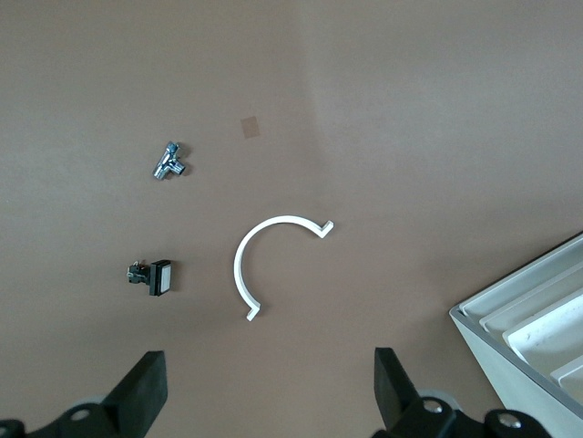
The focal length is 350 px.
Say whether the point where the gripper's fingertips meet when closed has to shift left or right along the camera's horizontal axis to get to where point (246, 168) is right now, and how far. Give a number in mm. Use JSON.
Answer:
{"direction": "left", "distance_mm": 63}

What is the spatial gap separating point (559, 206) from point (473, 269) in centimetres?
16.7

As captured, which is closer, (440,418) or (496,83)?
(440,418)

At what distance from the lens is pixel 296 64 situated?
52.7 centimetres

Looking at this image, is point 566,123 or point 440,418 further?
point 566,123

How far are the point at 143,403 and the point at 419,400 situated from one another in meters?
0.097

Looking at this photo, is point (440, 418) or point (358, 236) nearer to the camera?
point (440, 418)

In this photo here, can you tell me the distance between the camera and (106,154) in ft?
1.765

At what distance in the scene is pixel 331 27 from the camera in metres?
0.522

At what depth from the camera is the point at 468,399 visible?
586 millimetres

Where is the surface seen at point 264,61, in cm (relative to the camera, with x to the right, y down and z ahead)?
(-4.4, -24.1, 52.6)

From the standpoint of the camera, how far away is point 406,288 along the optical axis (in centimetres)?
56.6

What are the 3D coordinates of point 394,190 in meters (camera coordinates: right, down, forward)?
(0.156, -0.051, 0.549)

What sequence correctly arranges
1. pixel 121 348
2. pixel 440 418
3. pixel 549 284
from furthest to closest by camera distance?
pixel 121 348
pixel 549 284
pixel 440 418

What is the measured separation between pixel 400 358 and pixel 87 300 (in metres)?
0.515

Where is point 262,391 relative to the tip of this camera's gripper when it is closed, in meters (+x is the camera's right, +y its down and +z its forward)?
(-0.042, 0.217, 0.417)

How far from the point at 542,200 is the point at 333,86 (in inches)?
14.72

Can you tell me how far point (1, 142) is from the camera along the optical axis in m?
0.534

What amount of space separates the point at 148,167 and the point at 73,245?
6.83 inches

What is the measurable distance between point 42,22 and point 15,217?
0.969 feet

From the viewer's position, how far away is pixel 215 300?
56.4 centimetres

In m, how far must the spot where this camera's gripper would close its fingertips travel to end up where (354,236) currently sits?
0.407

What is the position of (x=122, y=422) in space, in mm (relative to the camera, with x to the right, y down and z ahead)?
(-56, 65, 114)

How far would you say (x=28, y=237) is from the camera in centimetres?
55.0

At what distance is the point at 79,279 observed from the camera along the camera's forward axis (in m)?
0.558

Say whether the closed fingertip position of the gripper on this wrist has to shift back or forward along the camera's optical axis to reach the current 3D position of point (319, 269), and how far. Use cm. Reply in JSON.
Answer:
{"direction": "forward", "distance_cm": 39.6}

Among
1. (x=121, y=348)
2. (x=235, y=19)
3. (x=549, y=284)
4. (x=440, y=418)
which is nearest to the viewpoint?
(x=440, y=418)
